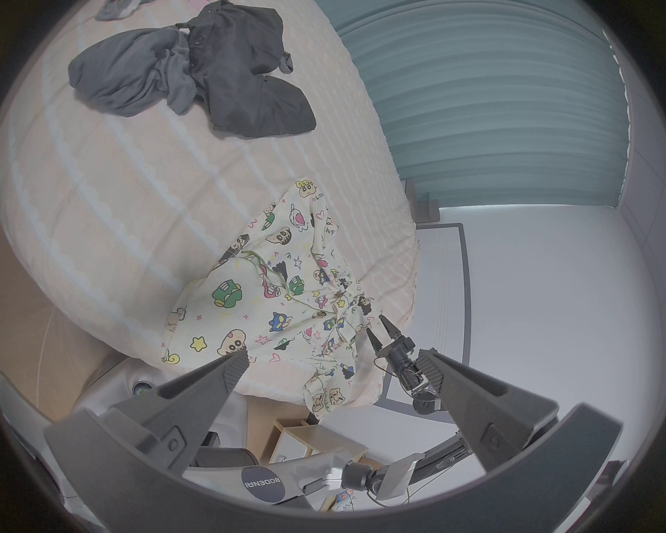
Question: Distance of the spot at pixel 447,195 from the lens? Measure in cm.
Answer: Depth: 151.6 cm.

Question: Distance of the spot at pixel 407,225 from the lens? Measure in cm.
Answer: Depth: 104.7 cm.

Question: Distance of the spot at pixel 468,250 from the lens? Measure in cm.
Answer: Depth: 118.5 cm.

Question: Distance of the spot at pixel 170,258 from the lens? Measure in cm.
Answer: Depth: 18.2 cm.

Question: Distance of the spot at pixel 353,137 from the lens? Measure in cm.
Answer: Depth: 61.4 cm.

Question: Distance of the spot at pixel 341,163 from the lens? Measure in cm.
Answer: Depth: 53.1 cm.

